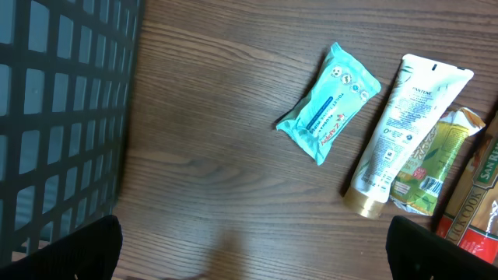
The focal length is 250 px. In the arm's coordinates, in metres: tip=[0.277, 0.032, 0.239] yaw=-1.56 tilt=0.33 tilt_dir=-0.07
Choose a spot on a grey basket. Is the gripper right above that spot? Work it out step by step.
Grey basket: pixel (70, 42)
Where the gripper would land: (244, 142)
Gap right in the image ~ -0.122 m
Gap up in the image ~ 0.090 m
Image right, in the arm's axes = (cos(yaw), sin(yaw)) = (cos(-1.56), sin(-1.56)) = (0.011, -1.000)
Image up, in the arm's axes = (-sin(yaw), cos(yaw)) = (1.000, 0.011)
Move = gap right * image right + gap up * image up = -0.122 * (0.011, -1.000) + 0.090 * (1.000, 0.011) = (0.089, 0.123) m
Target = tip + move = (0.277, 0.032) + (0.089, 0.123) = (0.366, 0.155) m
Length of the move = sqrt(0.089**2 + 0.123**2) = 0.152 m
Lined up (within 0.02 m)? 0.152 >= 0.02, so no
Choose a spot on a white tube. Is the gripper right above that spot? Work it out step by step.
White tube: pixel (431, 81)
Where the gripper would land: (244, 142)
Gap right in the image ~ 0.230 m
Gap up in the image ~ 0.081 m
Image right, in the arm's axes = (cos(yaw), sin(yaw)) = (cos(-1.56), sin(-1.56)) = (0.011, -1.000)
Image up, in the arm's axes = (-sin(yaw), cos(yaw)) = (1.000, 0.011)
Move = gap right * image right + gap up * image up = 0.230 * (0.011, -1.000) + 0.081 * (1.000, 0.011) = (0.084, -0.229) m
Target = tip + move = (0.277, 0.032) + (0.084, -0.229) = (0.361, -0.197) m
Length of the move = sqrt(0.084**2 + (-0.229)**2) = 0.244 m
Lined up (within 0.02 m)? 0.244 >= 0.02, so no
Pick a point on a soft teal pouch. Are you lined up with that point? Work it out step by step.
Soft teal pouch: pixel (346, 85)
Where the gripper would land: (244, 142)
Gap right in the image ~ 0.123 m
Gap up in the image ~ 0.074 m
Image right, in the arm's axes = (cos(yaw), sin(yaw)) = (cos(-1.56), sin(-1.56)) = (0.011, -1.000)
Image up, in the arm's axes = (-sin(yaw), cos(yaw)) = (1.000, 0.011)
Move = gap right * image right + gap up * image up = 0.123 * (0.011, -1.000) + 0.074 * (1.000, 0.011) = (0.075, -0.122) m
Target = tip + move = (0.277, 0.032) + (0.075, -0.122) = (0.352, -0.090) m
Length of the move = sqrt(0.075**2 + (-0.122)**2) = 0.143 m
Lined up (within 0.02 m)? 0.143 >= 0.02, so no
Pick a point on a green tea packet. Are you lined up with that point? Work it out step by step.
Green tea packet: pixel (417, 183)
Where the gripper would land: (244, 142)
Gap right in the image ~ 0.210 m
Gap up in the image ~ -0.043 m
Image right, in the arm's axes = (cos(yaw), sin(yaw)) = (cos(-1.56), sin(-1.56)) = (0.011, -1.000)
Image up, in the arm's axes = (-sin(yaw), cos(yaw)) = (1.000, 0.011)
Move = gap right * image right + gap up * image up = 0.210 * (0.011, -1.000) + (-0.043) * (1.000, 0.011) = (-0.041, -0.210) m
Target = tip + move = (0.277, 0.032) + (-0.041, -0.210) = (0.236, -0.178) m
Length of the move = sqrt((-0.041)**2 + (-0.210)**2) = 0.214 m
Lined up (within 0.02 m)? 0.214 >= 0.02, so no
